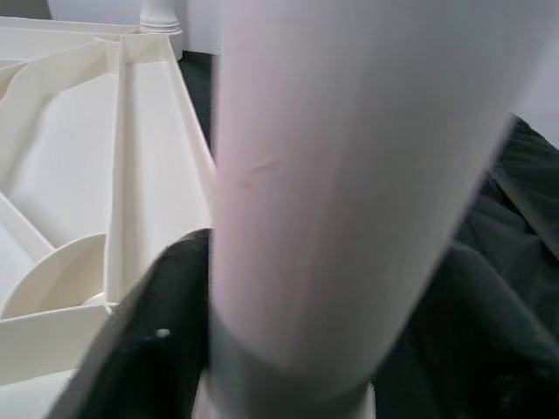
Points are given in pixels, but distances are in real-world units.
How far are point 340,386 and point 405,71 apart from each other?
52 mm

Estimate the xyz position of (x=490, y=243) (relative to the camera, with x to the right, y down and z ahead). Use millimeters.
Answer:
(137, 24, 228)

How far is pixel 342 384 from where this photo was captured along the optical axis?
0.061m

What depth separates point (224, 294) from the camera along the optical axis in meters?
0.061

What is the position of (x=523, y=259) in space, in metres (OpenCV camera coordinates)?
(0.150, 0.033, 0.215)

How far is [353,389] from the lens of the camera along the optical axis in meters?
0.063

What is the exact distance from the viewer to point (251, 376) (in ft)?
0.203

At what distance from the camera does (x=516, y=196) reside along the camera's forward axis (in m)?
0.280

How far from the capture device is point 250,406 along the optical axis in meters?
0.065

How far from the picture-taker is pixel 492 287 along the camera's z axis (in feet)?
0.213

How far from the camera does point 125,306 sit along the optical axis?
2.32 inches

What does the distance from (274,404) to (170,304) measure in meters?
0.027

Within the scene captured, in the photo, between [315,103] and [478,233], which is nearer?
[315,103]

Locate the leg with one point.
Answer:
(348, 175)

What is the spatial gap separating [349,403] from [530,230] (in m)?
0.244

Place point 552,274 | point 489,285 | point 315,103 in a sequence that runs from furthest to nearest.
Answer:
point 552,274
point 489,285
point 315,103

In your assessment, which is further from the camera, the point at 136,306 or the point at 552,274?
the point at 552,274
